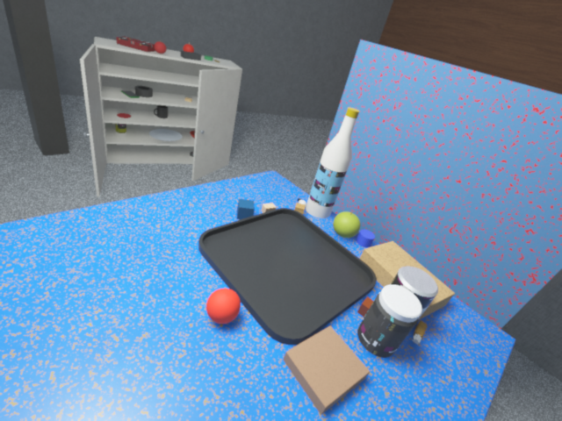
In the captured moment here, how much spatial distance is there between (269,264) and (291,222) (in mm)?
183

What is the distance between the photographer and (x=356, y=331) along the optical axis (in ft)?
1.817

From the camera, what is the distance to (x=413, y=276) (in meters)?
0.549

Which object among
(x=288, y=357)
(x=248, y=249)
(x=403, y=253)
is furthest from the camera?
(x=403, y=253)

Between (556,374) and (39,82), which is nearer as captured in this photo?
(556,374)

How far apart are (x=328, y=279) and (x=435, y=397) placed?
269 mm

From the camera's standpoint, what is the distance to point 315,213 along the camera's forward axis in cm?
85.0

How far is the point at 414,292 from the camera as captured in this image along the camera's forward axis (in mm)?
520

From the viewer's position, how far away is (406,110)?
37.55 inches

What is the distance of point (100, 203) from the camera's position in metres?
1.771

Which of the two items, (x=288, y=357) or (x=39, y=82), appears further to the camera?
(x=39, y=82)

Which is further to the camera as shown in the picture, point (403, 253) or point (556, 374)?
point (556, 374)

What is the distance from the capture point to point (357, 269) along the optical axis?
69.9 centimetres

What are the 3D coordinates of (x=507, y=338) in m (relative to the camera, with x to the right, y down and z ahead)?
(0.474, 0.268, 0.628)

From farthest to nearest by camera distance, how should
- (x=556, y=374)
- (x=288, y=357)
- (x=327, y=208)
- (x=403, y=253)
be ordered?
(x=556, y=374), (x=327, y=208), (x=403, y=253), (x=288, y=357)

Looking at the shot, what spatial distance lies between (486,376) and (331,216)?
495 millimetres

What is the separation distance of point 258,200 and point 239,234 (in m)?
0.179

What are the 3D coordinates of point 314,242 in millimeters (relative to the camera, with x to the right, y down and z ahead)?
(84, 80, 749)

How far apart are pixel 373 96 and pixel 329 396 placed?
3.005ft

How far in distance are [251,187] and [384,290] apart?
1.752 feet

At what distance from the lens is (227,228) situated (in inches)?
27.86

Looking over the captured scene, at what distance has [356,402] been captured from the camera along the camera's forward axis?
1.468ft

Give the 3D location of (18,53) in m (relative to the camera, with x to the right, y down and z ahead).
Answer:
(-1.539, -0.920, 1.758)
